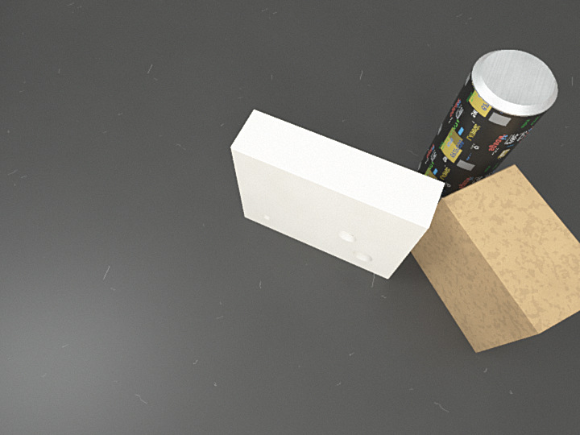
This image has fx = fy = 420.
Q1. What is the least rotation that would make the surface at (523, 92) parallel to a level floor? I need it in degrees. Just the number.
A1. 0

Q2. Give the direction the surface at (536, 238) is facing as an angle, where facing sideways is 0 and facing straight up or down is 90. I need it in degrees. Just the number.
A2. 90

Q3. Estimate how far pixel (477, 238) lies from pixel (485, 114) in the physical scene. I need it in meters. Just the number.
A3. 0.08

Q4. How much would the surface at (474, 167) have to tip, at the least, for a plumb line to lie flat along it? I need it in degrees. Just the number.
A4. 0

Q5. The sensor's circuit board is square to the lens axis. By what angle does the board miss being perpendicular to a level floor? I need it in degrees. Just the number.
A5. 65

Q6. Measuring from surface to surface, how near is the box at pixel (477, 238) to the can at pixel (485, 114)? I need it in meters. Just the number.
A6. 0.01

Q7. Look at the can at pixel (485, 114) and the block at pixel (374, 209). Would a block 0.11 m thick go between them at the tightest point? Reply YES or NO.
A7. NO.

